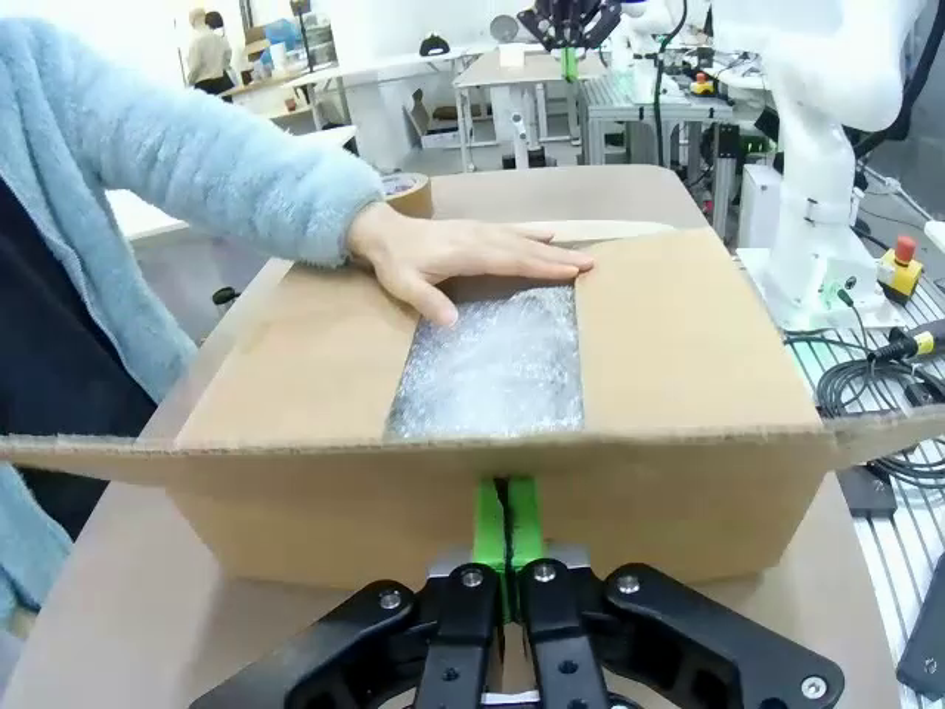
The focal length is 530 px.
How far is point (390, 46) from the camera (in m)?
3.02
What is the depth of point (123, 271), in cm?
44.5
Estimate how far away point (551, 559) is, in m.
0.11
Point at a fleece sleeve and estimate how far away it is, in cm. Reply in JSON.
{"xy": [211, 163], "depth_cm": 36.3}
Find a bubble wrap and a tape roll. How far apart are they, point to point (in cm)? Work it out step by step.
Bubble wrap: at (496, 375), depth ≈ 30.7 cm
Tape roll: at (408, 191), depth ≈ 68.7 cm
Gap across the image ≈ 27.2 cm
Depth gap = 68.7 − 30.7 = 38.0 cm
Distance = √(gap across the image² + depth gap²) = √(27.2² + 38.0²) = 46.7 cm
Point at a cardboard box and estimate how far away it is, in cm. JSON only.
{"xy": [674, 398], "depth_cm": 26.0}
